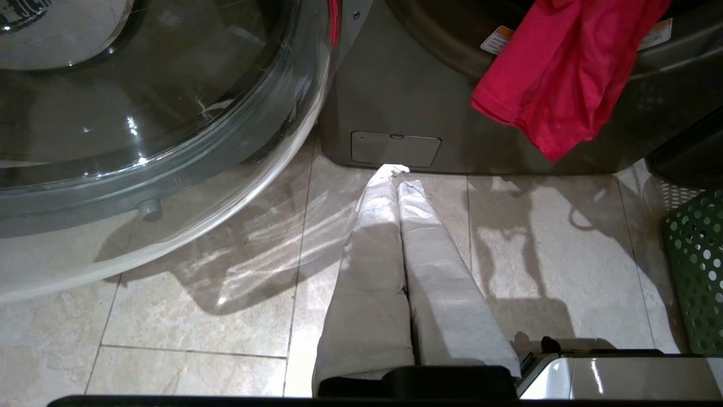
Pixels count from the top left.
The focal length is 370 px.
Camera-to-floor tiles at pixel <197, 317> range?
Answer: Roughly 65.8 cm from the viewpoint.
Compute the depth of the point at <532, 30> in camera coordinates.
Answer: The point at <532, 30> sits about 43.8 cm away.
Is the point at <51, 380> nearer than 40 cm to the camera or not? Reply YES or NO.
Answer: NO
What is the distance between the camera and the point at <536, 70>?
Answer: 45.0 cm, roughly.
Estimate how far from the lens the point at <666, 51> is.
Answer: It's about 47.4 cm away.
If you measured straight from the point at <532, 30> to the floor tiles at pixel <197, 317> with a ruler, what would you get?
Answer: roughly 68.8 cm
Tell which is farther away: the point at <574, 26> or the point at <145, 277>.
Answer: The point at <145, 277> is deeper.
